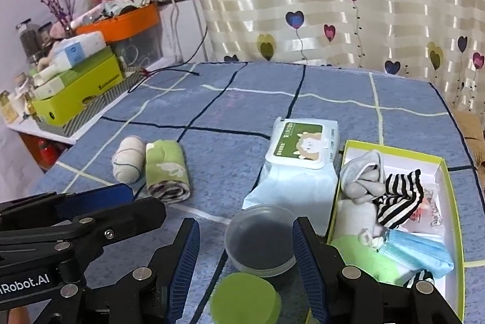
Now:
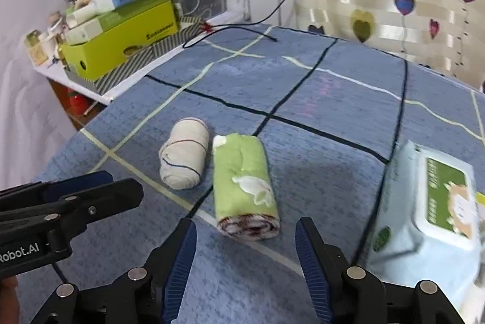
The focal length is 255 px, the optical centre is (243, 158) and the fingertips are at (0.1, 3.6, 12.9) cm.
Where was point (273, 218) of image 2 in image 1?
[183, 183]
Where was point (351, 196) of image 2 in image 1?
[242, 165]
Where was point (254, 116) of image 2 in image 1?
[177, 130]
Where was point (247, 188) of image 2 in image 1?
[165, 168]
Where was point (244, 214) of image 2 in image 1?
[162, 181]
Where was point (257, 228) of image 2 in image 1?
[174, 192]
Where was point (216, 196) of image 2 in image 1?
[147, 178]
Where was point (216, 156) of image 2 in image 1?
[147, 155]
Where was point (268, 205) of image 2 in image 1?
[179, 176]
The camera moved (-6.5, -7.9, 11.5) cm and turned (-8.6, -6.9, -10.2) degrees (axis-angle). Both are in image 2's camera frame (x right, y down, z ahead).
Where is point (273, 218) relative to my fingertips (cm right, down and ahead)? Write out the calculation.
Match in image 1: (183, 183)
Lens distortion: small
Without the rotation = (183, 183) rotated by (8.6, 6.9, 10.2) degrees = (215, 137)
Parallax in y = 137 − 218 = -81 px
Pixels from centre = 137 − 158 = -21 px
Depth = (focal length × move down − pixels from centre × move ahead) / parallax = (255 × (-7.9) − (-21) × 11.5) / (-81) = (-2014.5 − (-241.5)) / (-81) = -1773 / (-81) = 21.9 cm
Right of the camera = (x − centre x) × depth / focal length = (273 − 243) × 21.9 / 255 = 2.6 cm
Down from the camera = (y − centre y) × depth / focal length = (218 − 158) × 21.9 / 255 = 5.2 cm
From the fingertips = (right, down, depth) − fingertips = (2.6, 5.2, 21.9) − (0.1, 3.6, 12.9) = (2.5, 1.6, 9.0) cm
If I closed now, would that point be between the fingertips? no
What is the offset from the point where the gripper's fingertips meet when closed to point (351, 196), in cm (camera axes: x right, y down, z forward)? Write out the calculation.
Match in image 1: (242, 165)
Lens distortion: too large to triangulate
Depth ≈ 24.4 cm
Right of the camera ≈ 11.1 cm
Down from the camera ≈ 3.9 cm
From the fingertips = (right, down, depth) − fingertips = (11.1, 3.9, 24.4) − (0.1, 3.6, 12.9) = (11.0, 0.3, 11.5) cm
If I closed now, would that point be between the fingertips? no
